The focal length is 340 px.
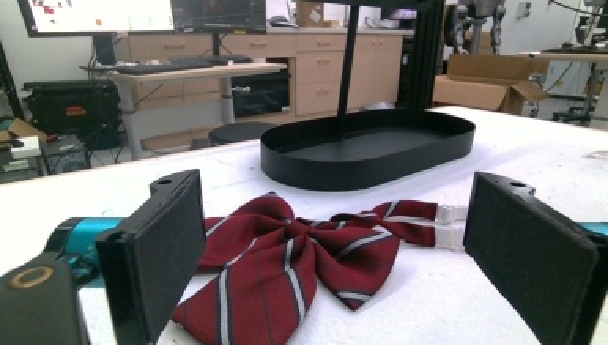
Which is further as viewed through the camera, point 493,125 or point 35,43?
point 35,43

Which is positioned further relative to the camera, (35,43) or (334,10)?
(334,10)

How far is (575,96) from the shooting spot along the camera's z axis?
13.602 ft

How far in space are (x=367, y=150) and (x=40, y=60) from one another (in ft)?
9.55

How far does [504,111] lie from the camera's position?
6.324 feet

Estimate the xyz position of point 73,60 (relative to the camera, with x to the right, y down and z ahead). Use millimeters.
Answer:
(-1729, -838, 2530)

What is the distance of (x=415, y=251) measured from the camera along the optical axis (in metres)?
0.23

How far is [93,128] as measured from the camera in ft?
7.92

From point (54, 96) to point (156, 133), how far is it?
3.401 ft

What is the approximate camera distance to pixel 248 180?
1.132 ft

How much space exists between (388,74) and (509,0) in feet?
6.11

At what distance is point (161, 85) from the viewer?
2391mm

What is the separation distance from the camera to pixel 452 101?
207.2 centimetres

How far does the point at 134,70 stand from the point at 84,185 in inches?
45.66

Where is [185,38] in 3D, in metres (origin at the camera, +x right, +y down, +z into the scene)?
(-0.816, -0.919, 2.336)

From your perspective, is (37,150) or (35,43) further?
(35,43)

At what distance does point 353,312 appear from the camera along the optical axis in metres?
0.18
